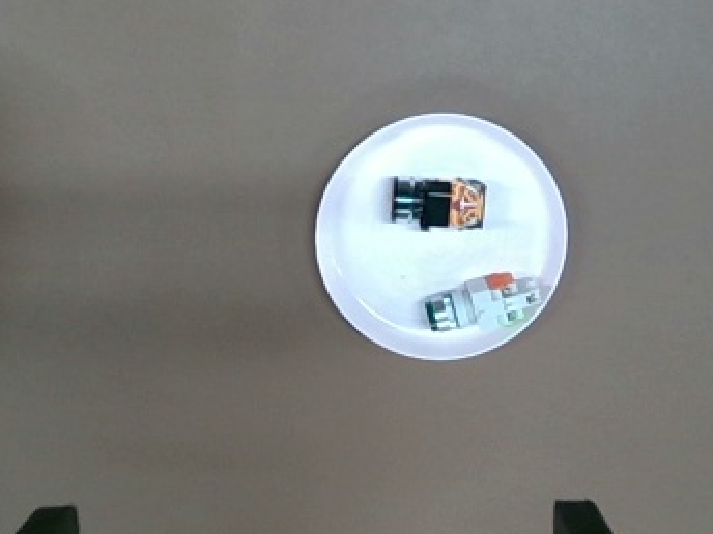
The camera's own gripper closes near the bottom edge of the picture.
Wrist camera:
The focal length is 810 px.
teleop check: sideways distance from claw to the white plate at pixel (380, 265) in cm? No need to be exact. Number only. Use signs: + is right.
2
The white plate — depth in cm? No need to be exact. Number only.
61
